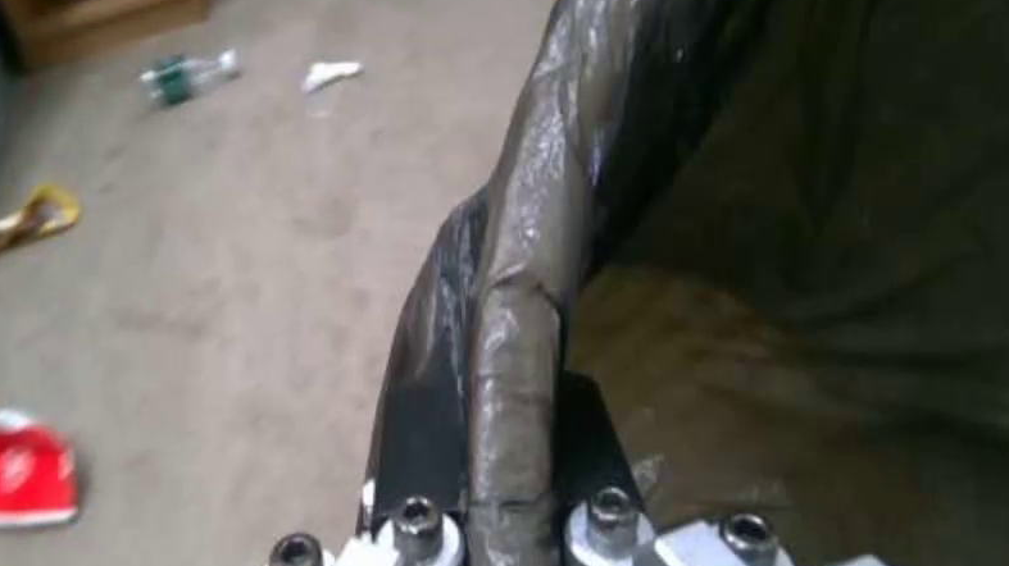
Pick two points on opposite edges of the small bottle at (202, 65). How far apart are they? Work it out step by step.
Actual size: about 17.0 cm
Edges: (149, 92), (233, 51)
Size in the image = sqrt((233 - 149)^2 + (92 - 51)^2) = 93 px
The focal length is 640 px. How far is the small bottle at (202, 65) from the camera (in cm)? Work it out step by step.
Distance = focal length * actual size / size in the image = 640 * 17.0 / 93 = 117.0 cm
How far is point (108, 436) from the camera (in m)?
0.750
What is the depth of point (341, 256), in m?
0.871
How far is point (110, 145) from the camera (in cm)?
116.8
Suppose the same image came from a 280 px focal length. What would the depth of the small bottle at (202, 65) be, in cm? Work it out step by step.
Distance = focal length * actual size / size in the image = 280 * 17.0 / 93 = 51.2 cm
